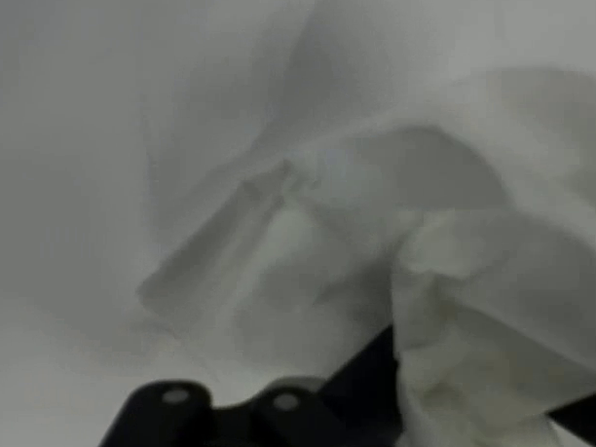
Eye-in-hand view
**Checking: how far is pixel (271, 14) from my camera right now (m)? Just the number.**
0.143

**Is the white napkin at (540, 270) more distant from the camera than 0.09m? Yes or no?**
Yes.

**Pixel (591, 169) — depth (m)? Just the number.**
0.143

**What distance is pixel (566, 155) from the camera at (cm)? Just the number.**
14.3

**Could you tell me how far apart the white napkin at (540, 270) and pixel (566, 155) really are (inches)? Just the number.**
1.0

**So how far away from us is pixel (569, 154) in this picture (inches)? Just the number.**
5.6

